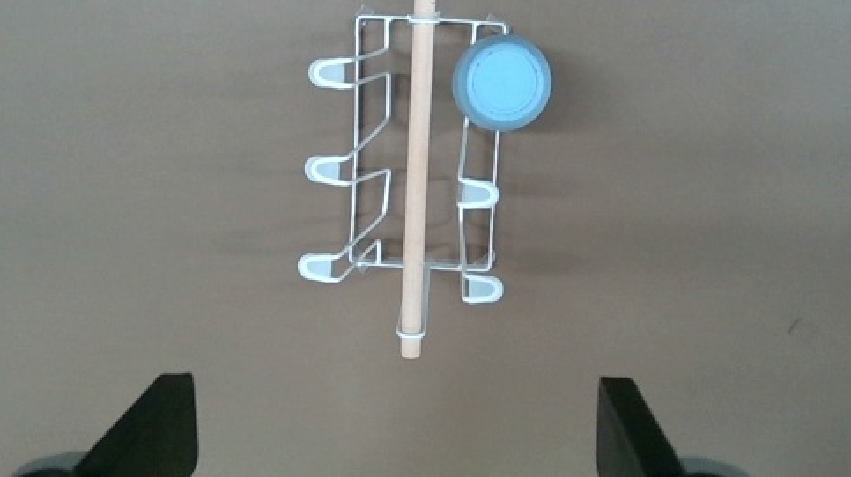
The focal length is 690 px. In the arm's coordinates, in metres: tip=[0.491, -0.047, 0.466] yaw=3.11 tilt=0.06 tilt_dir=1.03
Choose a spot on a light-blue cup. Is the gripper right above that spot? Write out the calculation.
Light-blue cup: at (499, 81)
Spot straight below the gripper: (443, 155)
Offset right in the picture ≈ 0.042 m
Offset up in the picture ≈ 0.071 m
Picture right, in the arm's axes = (cos(yaw), sin(yaw)) = (cos(3.11), sin(3.11)) = (-1.000, 0.032)
Picture up, in the arm's axes = (-sin(yaw), cos(yaw)) = (-0.032, -1.000)
Move = offset right * picture right + offset up * picture up = 0.042 * (-1.000, 0.032) + 0.071 * (-0.032, -1.000) = (-0.044, -0.070) m
New position = tip + move = (0.491, -0.047) + (-0.044, -0.070) = (0.447, -0.117) m
Distance to move = sqrt((-0.044)^2 + (-0.070)^2) = 0.083 m
Lined up (within 0.02 m)? 0.083 >= 0.02, so no
